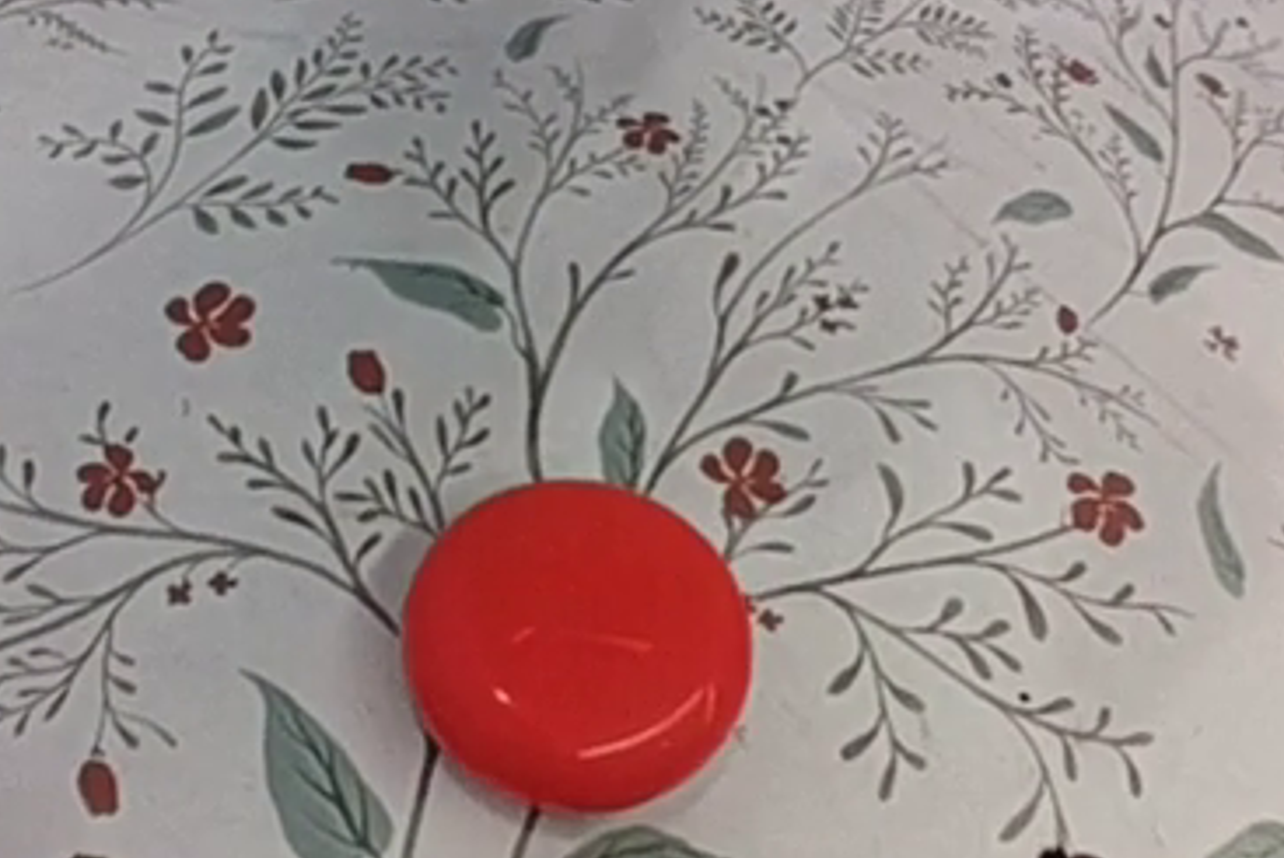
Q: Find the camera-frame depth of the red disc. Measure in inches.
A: 6.0
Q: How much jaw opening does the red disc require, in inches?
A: 1.8
